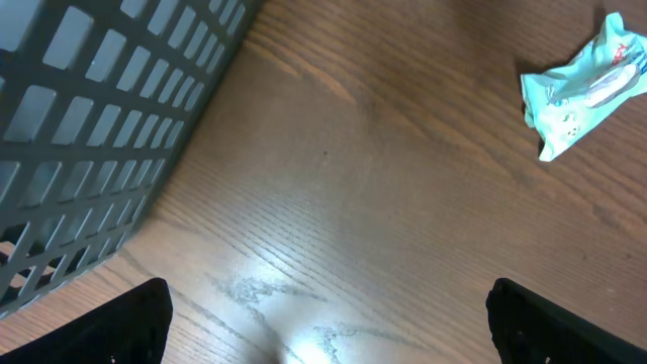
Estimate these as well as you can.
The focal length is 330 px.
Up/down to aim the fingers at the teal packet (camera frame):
up
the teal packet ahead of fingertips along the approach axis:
199mm
